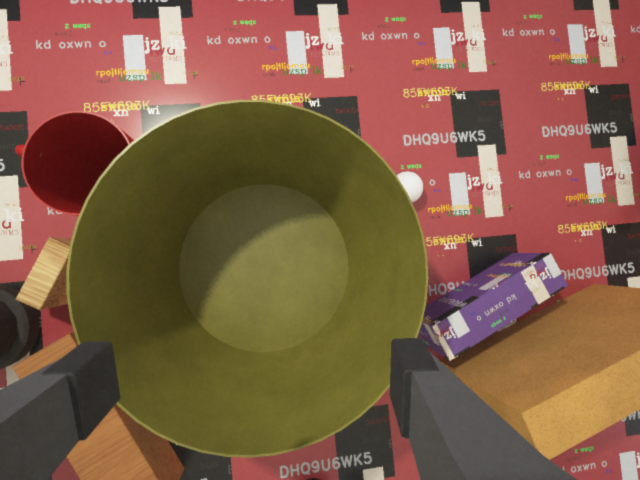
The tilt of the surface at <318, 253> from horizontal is 0°.
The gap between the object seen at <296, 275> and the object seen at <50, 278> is 3.0 inches.
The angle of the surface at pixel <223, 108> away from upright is 3°.
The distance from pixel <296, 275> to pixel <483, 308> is 8.2 inches.
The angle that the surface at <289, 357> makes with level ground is 73°.
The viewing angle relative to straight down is 7°.
